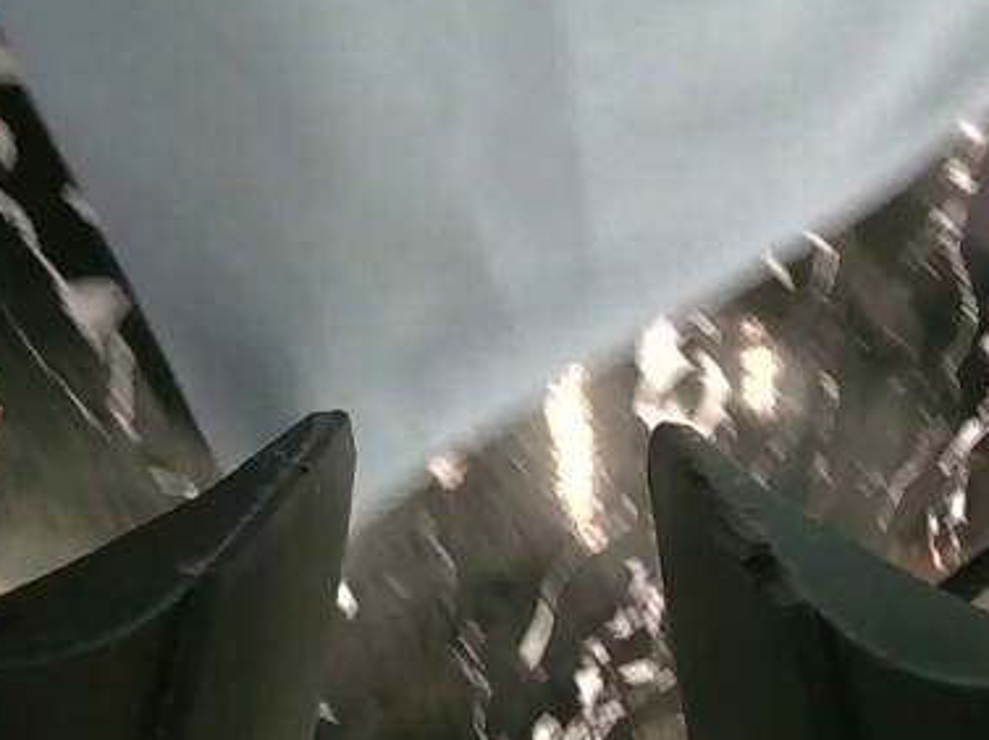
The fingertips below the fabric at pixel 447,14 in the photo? Yes.
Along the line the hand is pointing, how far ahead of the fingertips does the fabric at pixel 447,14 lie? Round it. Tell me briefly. About 5 cm along the axis.
